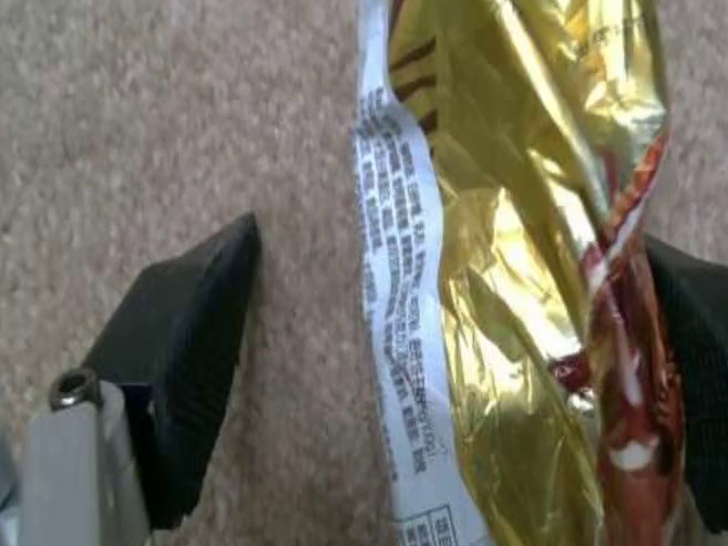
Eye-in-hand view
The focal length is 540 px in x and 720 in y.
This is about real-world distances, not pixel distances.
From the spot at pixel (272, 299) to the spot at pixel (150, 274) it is 33 millimeters.
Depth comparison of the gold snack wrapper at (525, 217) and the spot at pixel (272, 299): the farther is the spot at pixel (272, 299).
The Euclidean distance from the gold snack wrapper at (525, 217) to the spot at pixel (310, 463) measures 66 millimeters.
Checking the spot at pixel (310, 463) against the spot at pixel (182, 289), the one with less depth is the spot at pixel (182, 289).
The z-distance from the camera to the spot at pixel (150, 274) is 106 millimeters.
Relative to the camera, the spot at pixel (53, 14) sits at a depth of 142 millimeters.
